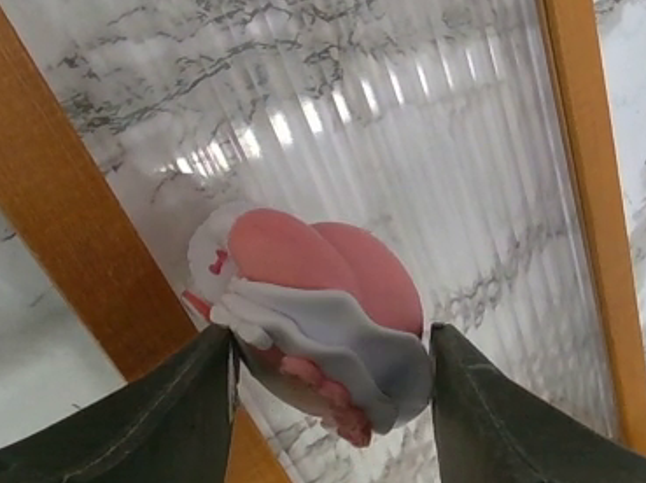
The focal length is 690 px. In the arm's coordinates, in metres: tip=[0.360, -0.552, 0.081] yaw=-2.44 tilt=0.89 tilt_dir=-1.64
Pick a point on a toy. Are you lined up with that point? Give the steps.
Toy: pixel (319, 307)
Going straight down, the gripper lands at: (332, 336)
Gap right in the picture ≈ -0.016 m
Gap up in the picture ≈ 0.016 m
Picture right, in the arm's axes = (cos(yaw), sin(yaw)) = (cos(-2.44), sin(-2.44)) = (-0.764, -0.645)
Picture up, in the arm's axes = (-sin(yaw), cos(yaw)) = (0.645, -0.764)
Move = gap right · picture right + gap up · picture up = -0.016 · (-0.764, -0.645) + 0.016 · (0.645, -0.764) = (0.023, -0.002) m
Goal = tip + move = (0.360, -0.552) + (0.023, -0.002) = (0.383, -0.554) m
Distance to move = √(0.023² + (-0.002)²) = 0.023 m
Lined up (within 0.02 m)? 0.023 ≥ 0.02, so no
